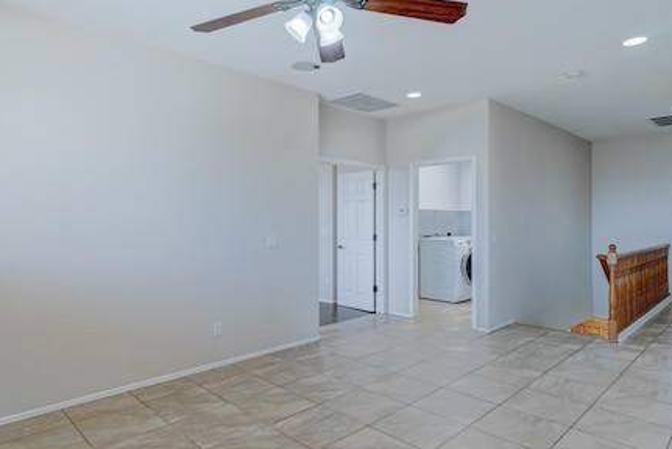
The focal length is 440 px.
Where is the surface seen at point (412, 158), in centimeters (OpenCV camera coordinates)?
(101, -88, 586)

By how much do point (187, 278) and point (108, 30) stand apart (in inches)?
79.6

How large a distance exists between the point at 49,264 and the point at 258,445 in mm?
1894

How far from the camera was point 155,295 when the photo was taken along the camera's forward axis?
139 inches

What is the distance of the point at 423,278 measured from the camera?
748cm

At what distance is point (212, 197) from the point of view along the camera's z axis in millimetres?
3885

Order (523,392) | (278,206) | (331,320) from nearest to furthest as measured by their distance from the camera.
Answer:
(523,392)
(278,206)
(331,320)

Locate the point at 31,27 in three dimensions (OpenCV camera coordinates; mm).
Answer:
(-2074, -1344, 2899)

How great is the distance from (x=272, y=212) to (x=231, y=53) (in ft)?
4.99

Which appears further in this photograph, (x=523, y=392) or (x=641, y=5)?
(x=523, y=392)

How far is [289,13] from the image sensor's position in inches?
114

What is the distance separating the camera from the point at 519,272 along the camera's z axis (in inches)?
229

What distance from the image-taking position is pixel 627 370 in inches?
154

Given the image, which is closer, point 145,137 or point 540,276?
point 145,137

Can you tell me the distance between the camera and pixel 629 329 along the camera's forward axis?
5.17 m

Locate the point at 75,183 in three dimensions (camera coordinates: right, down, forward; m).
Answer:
(-1.89, -0.30, 3.10)

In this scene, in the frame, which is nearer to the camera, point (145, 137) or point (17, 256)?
point (17, 256)

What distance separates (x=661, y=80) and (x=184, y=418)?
528 cm

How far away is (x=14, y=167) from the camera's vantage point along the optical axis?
2.84 meters

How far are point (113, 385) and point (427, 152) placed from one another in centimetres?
434

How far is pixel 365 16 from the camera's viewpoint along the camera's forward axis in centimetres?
296

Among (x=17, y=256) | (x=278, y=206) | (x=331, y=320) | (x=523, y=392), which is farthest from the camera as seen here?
(x=331, y=320)

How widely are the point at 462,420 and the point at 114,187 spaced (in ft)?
9.85
